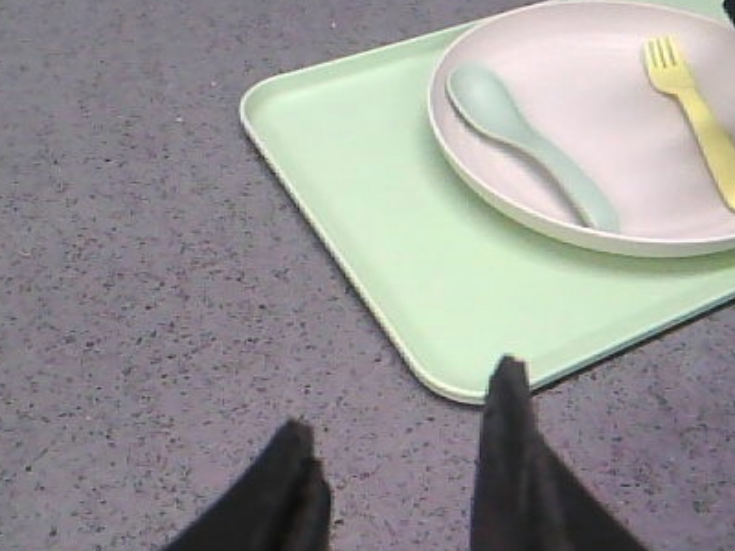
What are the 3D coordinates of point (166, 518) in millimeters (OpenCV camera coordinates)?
(-78, 95, 356)

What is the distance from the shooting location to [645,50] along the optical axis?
1.863 ft

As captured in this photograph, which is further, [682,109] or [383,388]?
[682,109]

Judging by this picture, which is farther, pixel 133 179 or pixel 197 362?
pixel 133 179

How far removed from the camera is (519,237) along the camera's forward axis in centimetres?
45.9

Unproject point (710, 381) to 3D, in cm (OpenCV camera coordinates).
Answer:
(15.2, 4.7, 39.3)

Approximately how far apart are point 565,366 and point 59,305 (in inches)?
9.37

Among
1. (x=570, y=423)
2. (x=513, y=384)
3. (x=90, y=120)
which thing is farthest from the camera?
(x=90, y=120)

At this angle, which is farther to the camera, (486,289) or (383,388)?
(486,289)

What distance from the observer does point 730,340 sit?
1.344 ft

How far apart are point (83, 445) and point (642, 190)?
30.7 centimetres

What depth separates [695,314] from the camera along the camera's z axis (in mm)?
418

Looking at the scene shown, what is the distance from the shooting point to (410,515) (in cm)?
35.3

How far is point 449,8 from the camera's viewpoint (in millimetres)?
629

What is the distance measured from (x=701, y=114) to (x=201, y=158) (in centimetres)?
29.0

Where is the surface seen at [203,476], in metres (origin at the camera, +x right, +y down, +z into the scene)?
(-0.066, 0.081, 0.368)

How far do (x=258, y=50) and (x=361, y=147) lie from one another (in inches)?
4.98

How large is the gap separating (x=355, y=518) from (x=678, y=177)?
0.27m

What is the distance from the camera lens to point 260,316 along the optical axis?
0.43m

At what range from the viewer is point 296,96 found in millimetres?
550

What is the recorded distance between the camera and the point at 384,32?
1.991ft

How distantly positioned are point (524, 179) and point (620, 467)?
18.4 cm

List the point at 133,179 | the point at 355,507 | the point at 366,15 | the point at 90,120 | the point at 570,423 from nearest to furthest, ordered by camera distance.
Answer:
the point at 355,507
the point at 570,423
the point at 133,179
the point at 90,120
the point at 366,15
